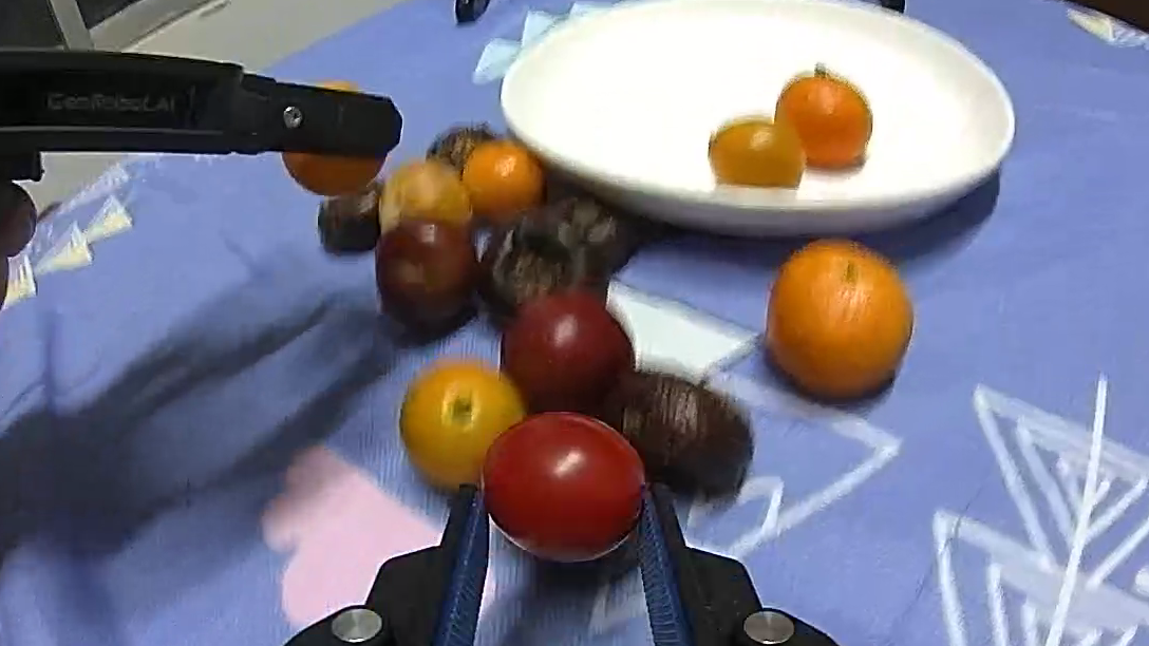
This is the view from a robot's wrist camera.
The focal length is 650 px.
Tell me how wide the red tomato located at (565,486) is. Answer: ~30 mm
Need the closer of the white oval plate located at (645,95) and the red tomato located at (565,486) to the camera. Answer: the red tomato
